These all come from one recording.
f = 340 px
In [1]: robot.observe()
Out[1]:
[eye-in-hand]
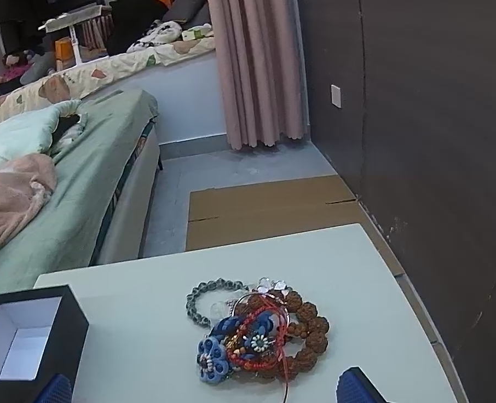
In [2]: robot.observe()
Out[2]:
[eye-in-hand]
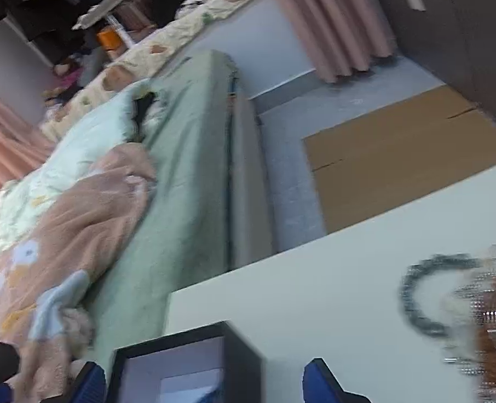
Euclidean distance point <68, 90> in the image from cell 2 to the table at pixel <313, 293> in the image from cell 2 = 2.36 meters
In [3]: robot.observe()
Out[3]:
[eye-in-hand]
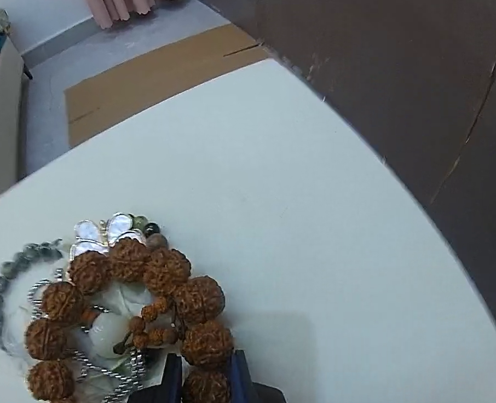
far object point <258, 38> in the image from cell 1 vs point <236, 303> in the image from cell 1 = point <258, 38> in the image from cell 1
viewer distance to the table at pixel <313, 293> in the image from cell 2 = 0.26 meters
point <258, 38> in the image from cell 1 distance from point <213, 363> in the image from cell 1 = 1.55 meters
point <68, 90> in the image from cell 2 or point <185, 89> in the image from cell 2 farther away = point <68, 90> in the image from cell 2
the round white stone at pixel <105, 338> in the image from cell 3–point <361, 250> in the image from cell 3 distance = 0.11 meters
